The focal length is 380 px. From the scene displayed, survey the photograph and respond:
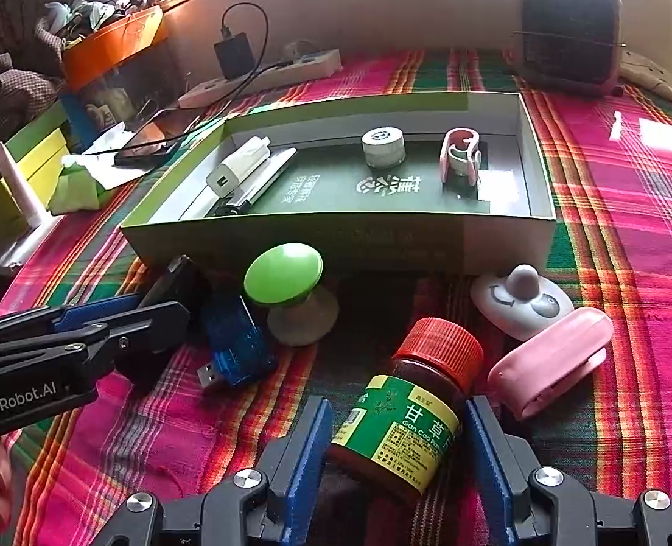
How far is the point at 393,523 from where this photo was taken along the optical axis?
0.099 meters

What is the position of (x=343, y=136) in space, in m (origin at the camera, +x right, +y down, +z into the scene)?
(0.003, -0.108, 0.283)

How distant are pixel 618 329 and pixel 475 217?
0.259ft

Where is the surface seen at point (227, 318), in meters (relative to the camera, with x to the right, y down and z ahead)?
(-0.048, 0.019, 0.162)

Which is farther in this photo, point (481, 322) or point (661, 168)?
point (661, 168)

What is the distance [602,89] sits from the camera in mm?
281

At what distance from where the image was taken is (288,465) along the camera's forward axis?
82 mm

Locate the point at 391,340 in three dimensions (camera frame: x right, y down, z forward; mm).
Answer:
(22, 28, 150)

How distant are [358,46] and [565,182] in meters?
0.469

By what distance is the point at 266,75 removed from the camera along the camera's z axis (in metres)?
0.475

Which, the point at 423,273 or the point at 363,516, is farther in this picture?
the point at 423,273

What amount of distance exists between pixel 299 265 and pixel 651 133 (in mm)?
329

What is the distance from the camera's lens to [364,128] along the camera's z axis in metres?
0.275

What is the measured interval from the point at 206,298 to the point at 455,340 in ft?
0.418

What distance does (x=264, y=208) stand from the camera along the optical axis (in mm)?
241

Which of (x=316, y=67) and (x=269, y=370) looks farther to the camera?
(x=316, y=67)

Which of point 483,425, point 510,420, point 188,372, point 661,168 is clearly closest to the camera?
point 483,425

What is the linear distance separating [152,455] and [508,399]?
0.147 m

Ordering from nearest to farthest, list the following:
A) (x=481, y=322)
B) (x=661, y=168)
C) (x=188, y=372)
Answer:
(x=481, y=322) < (x=188, y=372) < (x=661, y=168)

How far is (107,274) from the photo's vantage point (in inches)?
9.87

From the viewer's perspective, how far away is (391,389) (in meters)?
0.103

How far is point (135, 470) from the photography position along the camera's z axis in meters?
0.133

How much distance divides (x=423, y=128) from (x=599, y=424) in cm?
22.9
